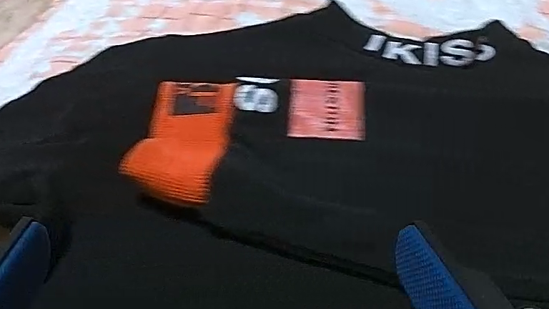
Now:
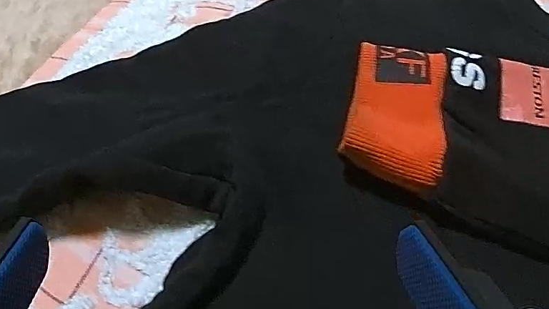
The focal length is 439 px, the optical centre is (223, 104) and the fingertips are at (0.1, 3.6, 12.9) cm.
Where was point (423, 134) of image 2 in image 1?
[199, 159]
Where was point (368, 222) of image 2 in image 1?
[162, 237]
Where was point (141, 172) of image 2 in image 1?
out of view
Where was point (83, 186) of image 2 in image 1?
out of view
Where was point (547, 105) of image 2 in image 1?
[344, 117]
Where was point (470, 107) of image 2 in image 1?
[254, 129]
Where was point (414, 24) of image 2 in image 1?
[223, 57]
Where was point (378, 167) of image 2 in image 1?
[155, 191]
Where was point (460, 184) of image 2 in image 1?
[229, 200]
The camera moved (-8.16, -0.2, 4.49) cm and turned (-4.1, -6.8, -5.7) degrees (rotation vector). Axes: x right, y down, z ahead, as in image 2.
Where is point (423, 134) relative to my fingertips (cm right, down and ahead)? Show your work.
Same point in image 1: (199, 159)
Lens distortion: too large to triangulate
Depth ≈ 18.8 cm
Right of the camera ≈ 9.2 cm
Down from the camera ≈ 1.4 cm
From the fingertips = (right, down, depth) - fingertips = (9.2, 1.4, 18.8) - (0.1, 3.6, 12.9) = (9.1, -2.2, 5.9) cm
Between the fingers? no
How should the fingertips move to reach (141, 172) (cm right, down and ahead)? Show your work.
Same point in image 1: out of view, so can't triangulate
Depth ≈ 19.5 cm
Right of the camera = (x - centre x) · depth / focal length = (141 - 223) · 19.5 / 439 = -3.6 cm
Down from the camera = (y - centre y) · depth / focal length = (172 - 104) · 19.5 / 439 = 3.0 cm
From the fingertips = (right, down, depth) - fingertips = (-3.6, 3.0, 19.5) - (0.1, 3.6, 12.9) = (-3.7, -0.6, 6.6) cm
Between the fingers? no
